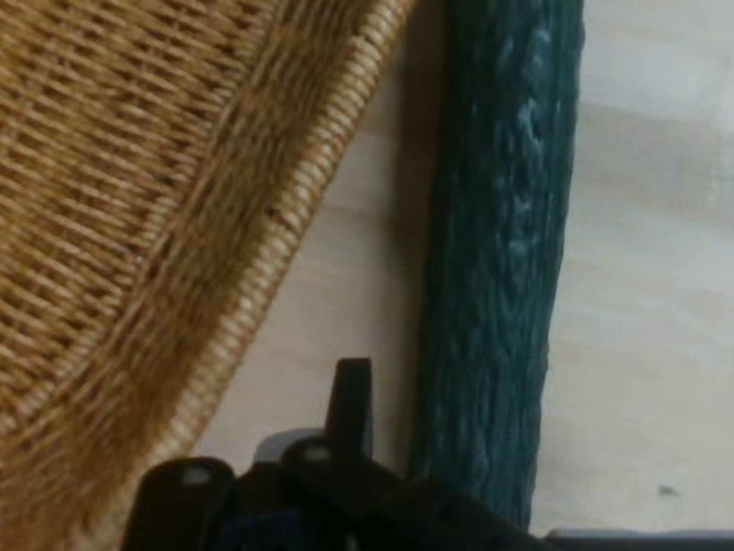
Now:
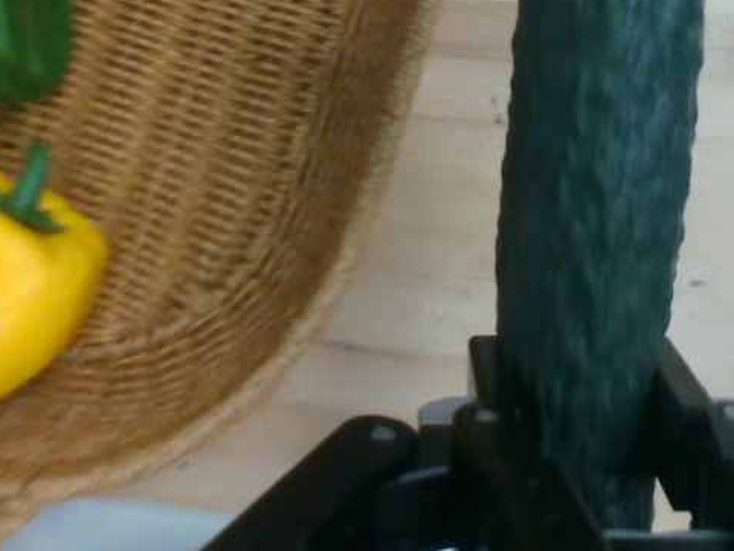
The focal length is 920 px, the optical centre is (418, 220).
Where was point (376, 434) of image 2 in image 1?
on the gripper
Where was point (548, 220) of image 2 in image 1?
moved
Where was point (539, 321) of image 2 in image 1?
moved
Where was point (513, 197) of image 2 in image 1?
moved
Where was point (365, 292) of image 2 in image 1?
[218, 441]
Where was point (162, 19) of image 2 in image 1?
out of view
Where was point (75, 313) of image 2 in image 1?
out of view
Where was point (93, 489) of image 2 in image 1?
out of view
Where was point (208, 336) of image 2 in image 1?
out of view
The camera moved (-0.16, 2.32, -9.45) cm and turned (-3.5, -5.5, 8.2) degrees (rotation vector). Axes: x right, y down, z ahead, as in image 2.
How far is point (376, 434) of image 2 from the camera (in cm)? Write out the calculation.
Same point in image 1: it moves with the camera, so can't triangulate
Depth by eye ≈ 13.3 cm
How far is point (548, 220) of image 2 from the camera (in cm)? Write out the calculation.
Same point in image 1: it moved, so can't triangulate
Depth by eye ≈ 14.6 cm
